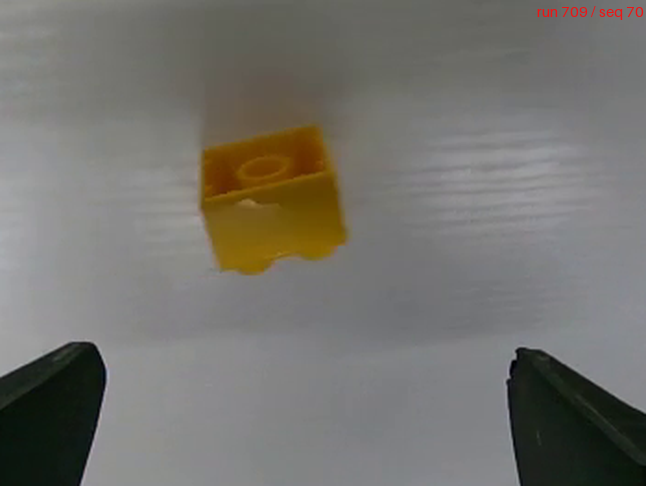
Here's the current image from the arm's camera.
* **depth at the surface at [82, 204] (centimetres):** 19.1
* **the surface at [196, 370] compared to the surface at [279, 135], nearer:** surface at [279, 135]
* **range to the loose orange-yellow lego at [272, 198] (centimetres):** 16.5
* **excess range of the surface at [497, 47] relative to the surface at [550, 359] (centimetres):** 5.5
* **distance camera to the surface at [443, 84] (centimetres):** 19.0
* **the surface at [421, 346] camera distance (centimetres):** 23.0
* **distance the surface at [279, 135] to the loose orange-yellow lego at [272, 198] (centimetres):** 3.0
